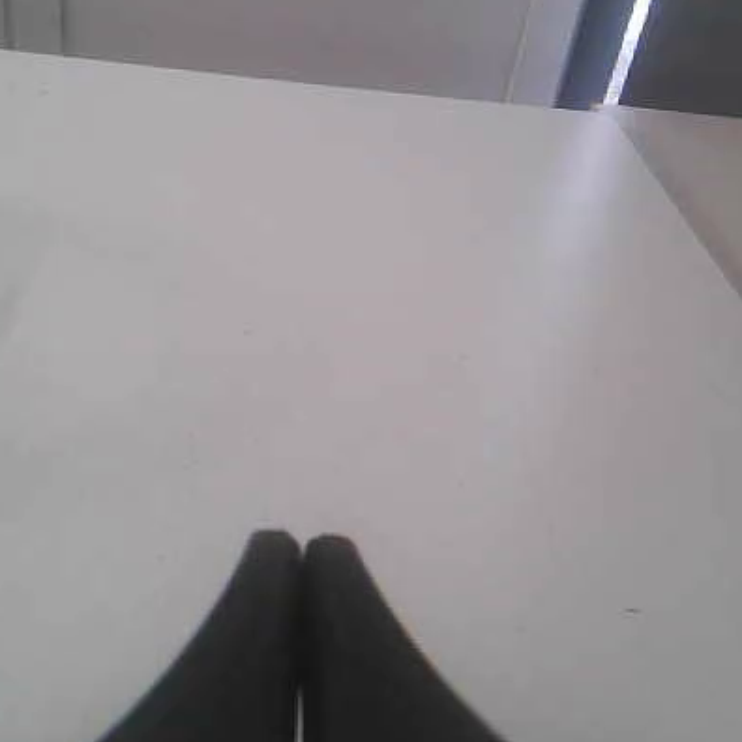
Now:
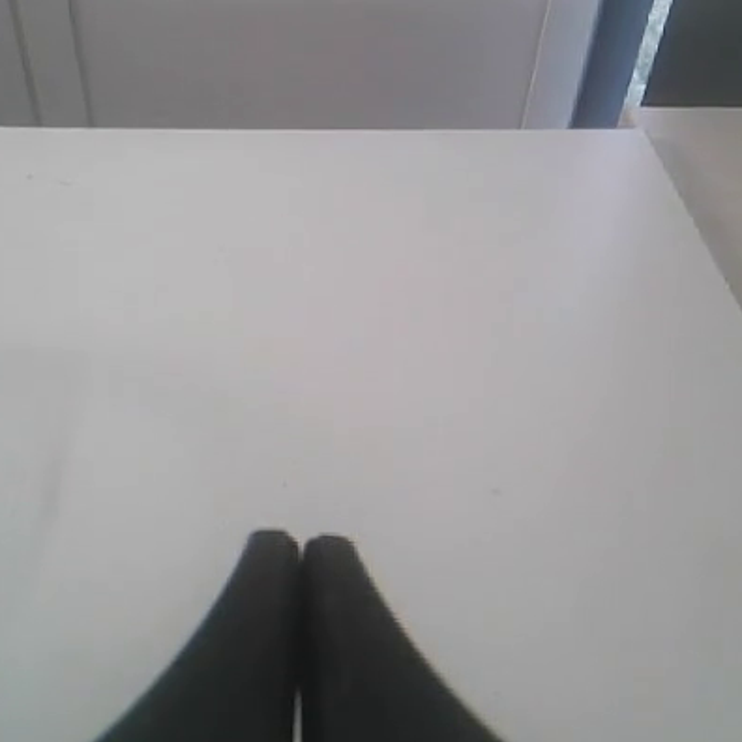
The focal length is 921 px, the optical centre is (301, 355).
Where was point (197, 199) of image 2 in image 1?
[179, 116]
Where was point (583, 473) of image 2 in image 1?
[547, 346]
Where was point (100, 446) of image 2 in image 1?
[57, 282]
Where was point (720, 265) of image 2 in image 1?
[684, 216]
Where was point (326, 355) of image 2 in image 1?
[297, 238]
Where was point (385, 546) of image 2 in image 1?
[344, 383]
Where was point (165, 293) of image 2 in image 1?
[139, 178]
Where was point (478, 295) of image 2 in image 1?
[450, 210]
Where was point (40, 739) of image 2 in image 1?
out of view
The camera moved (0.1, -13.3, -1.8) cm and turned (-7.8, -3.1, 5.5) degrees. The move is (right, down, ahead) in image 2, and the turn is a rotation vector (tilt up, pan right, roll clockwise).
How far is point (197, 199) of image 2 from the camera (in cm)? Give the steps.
Match in image 1: (179, 116)
Lens distortion: small
With the camera's turn undone = (179, 116) rotated by (7.8, 3.1, -5.5) degrees = (196, -10)
Disparity in y = -10 - 199 = -209 px
Pixels from centre = -10 - 355 = -365 px
Depth = (focal length × move down - pixels from centre × move ahead) / disparity = (921 × (-13.3) - (-365) × (-1.8)) / (-209) = (-12249.3 - 657) / (-209) = -12906.3 / (-209) = 61.8 cm
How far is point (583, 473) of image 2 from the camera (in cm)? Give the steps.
Match in image 1: (547, 346)
Lens distortion: small
With the camera's turn undone = (547, 346) rotated by (7.8, 3.1, -5.5) degrees = (597, 192)
Disparity in y = 192 - 473 = -281 px
Pixels from centre = 192 - 355 = -163 px
Depth = (focal length × move down - pixels from centre × move ahead) / disparity = (921 × (-13.3) - (-163) × (-1.8)) / (-281) = (-12249.3 - 293.4) / (-281) = -12542.7 / (-281) = 44.6 cm
